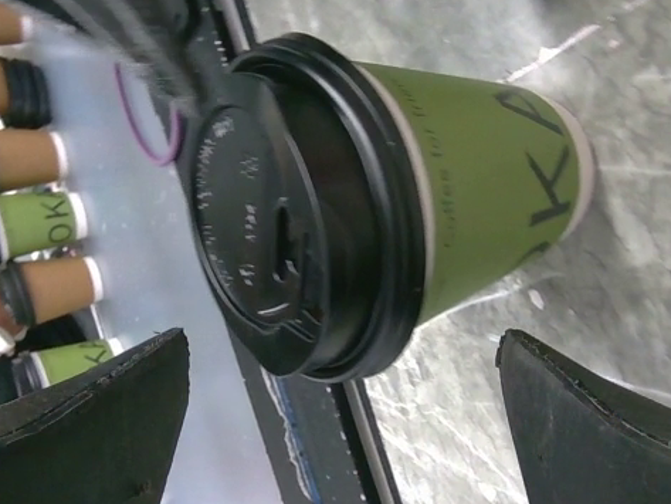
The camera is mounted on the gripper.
What's the depth to the cup located at x=417, y=185?
About 122 millimetres.
Which way is the cup located at x=417, y=185 from the gripper, left or right?
Right.
What's the left-right separation from the fingertips to the black lid located at x=307, y=202?
Left: 7 millimetres.
